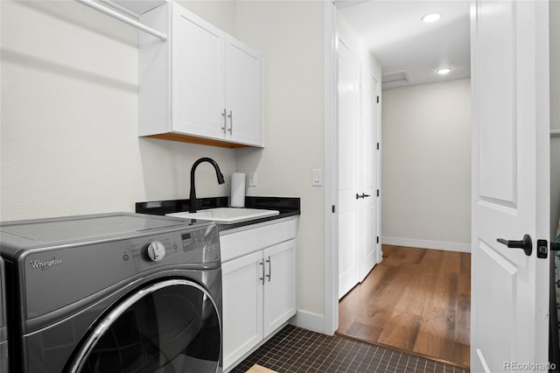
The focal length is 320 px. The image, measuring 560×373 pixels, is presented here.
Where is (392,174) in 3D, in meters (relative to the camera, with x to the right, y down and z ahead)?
(1.77, -0.19, 4.97)

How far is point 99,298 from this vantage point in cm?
79

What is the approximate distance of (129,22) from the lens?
56.0 inches

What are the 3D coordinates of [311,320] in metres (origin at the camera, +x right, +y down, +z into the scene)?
(0.22, 0.93, 2.19)

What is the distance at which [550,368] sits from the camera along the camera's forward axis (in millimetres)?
1260

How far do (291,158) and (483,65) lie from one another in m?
1.24

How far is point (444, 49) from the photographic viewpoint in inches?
138

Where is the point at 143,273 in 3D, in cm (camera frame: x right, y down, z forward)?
(-39, 25, 90)

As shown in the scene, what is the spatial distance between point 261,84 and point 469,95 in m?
3.43

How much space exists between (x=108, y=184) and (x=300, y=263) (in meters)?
1.33

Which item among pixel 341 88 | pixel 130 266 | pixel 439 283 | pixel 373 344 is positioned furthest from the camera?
pixel 439 283

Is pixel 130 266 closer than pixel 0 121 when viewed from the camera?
Yes

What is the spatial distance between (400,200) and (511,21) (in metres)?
4.01

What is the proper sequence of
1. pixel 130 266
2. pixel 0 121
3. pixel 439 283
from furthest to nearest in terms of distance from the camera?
pixel 439 283
pixel 0 121
pixel 130 266

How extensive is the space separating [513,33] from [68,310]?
1578 millimetres

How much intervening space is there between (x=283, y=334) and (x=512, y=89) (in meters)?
1.86

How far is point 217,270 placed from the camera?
3.88 feet

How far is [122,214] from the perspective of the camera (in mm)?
1471

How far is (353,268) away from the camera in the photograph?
10.1ft

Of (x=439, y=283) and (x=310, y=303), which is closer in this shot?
(x=310, y=303)

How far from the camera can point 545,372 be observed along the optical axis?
0.91m

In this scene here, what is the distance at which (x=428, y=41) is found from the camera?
131 inches

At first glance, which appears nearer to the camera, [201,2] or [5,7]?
[5,7]
